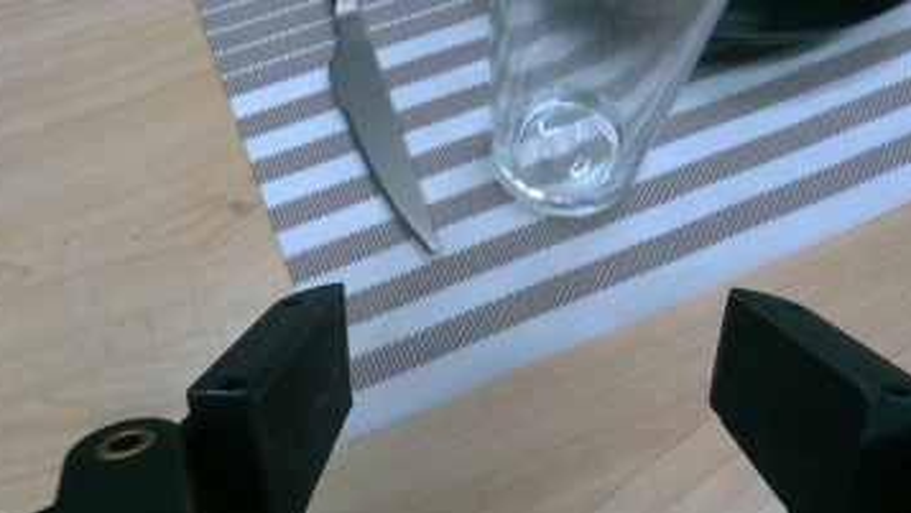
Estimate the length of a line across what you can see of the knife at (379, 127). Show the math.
Physical span ≈ 1.9 cm
Endpoints: (352, 137), (398, 121)
Apparent span = √((398 - 352)² + (137 - 121)²) = 49 px
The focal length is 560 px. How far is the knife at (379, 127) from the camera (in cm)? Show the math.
Depth = focal length · physical span / apparent span = 560 · 1.9 / 49 = 21.7 cm
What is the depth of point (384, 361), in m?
0.190
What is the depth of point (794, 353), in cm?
8.2
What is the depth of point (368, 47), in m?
0.231
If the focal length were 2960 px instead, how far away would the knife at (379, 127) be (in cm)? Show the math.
Depth = focal length · physical span / apparent span = 2960 · 1.9 / 49 = 114.8 cm
